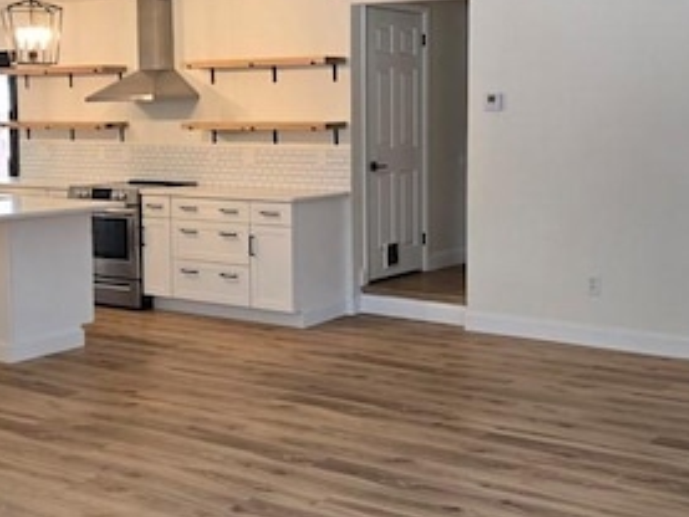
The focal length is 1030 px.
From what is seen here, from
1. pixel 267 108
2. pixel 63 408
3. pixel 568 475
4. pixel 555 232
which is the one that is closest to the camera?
pixel 568 475

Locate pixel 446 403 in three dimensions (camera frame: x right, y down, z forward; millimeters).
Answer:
(488, 690, 4962)

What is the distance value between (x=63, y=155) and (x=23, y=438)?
4.42 m

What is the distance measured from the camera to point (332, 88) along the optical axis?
7.02 meters

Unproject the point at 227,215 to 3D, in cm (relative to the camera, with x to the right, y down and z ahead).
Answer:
(-77, -29, 680)

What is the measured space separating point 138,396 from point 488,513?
215 centimetres

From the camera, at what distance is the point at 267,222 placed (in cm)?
663

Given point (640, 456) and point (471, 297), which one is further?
point (471, 297)

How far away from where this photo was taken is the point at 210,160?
766cm

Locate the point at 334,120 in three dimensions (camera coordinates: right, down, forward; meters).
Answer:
(-0.07, -0.95, 7.01)

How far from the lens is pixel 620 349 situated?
596cm

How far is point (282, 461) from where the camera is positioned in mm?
4179

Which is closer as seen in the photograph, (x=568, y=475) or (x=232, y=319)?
(x=568, y=475)

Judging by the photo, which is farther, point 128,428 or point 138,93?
point 138,93

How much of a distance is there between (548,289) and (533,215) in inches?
18.1

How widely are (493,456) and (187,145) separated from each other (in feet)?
14.1

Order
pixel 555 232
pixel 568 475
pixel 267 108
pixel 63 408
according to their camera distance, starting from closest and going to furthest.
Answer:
pixel 568 475 → pixel 63 408 → pixel 555 232 → pixel 267 108

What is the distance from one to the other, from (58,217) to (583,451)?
10.6 ft

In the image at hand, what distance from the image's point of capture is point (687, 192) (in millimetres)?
5669

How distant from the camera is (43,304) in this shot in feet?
19.4

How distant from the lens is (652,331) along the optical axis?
19.3 ft

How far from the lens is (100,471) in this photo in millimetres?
4096

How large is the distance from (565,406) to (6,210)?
3198mm
